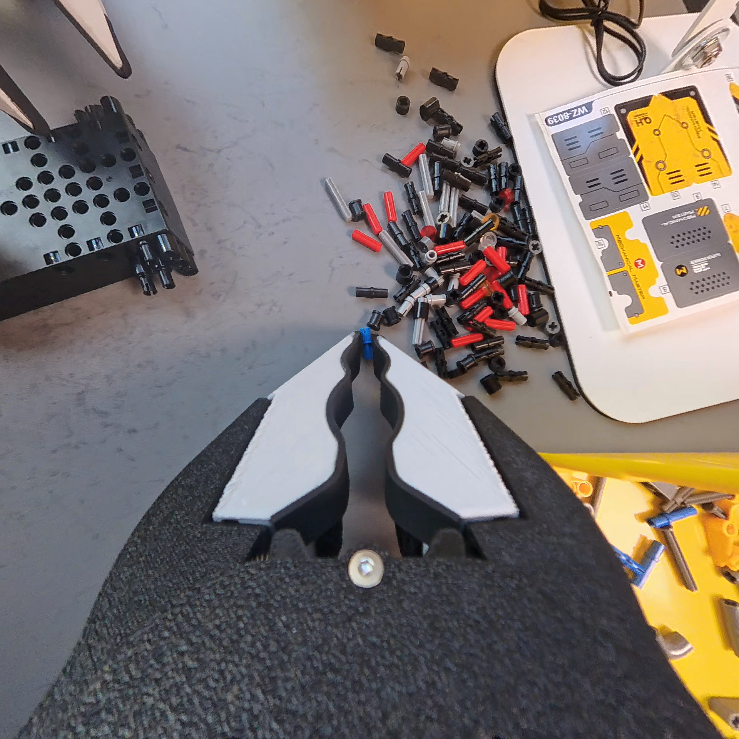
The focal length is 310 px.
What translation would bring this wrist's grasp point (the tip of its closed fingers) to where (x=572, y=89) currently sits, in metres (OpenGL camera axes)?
(0.115, 0.144, -0.023)

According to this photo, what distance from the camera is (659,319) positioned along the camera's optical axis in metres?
0.158

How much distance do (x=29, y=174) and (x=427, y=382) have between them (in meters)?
0.176

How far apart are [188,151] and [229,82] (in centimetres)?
4.4

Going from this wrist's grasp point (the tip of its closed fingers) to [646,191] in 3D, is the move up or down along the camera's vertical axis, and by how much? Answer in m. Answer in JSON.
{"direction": "up", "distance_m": 0.080}

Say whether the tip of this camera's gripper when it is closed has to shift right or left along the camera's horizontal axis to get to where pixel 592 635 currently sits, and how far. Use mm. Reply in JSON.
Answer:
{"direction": "right", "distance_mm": 32}

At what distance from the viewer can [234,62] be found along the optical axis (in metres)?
0.163

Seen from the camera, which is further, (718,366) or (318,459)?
(718,366)

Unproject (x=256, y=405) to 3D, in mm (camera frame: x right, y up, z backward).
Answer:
(-34, -11, -93)

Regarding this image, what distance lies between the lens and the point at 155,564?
0.183ft

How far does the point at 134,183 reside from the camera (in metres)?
0.127

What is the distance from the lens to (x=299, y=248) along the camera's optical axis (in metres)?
0.156

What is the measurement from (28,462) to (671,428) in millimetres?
310

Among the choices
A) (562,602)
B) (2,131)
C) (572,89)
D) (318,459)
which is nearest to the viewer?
(562,602)

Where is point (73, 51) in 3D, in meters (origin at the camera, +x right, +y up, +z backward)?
(-0.148, 0.159, -0.155)

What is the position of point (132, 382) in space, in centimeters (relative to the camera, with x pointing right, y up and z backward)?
(-10.9, -0.6, -14.2)

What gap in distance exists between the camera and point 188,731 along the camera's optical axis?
0.120 feet

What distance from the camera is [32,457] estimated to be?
5.33 inches

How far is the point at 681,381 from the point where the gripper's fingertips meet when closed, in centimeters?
16.6

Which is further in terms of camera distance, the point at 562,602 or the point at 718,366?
the point at 718,366

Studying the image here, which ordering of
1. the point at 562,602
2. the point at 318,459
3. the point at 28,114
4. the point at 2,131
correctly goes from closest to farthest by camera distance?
1. the point at 562,602
2. the point at 318,459
3. the point at 28,114
4. the point at 2,131

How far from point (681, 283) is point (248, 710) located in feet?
0.752

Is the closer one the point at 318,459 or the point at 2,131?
the point at 318,459

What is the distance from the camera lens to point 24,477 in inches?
5.28

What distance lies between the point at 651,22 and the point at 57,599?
16.83 inches

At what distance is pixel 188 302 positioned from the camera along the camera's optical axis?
149 millimetres

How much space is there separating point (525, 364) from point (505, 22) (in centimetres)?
20.0
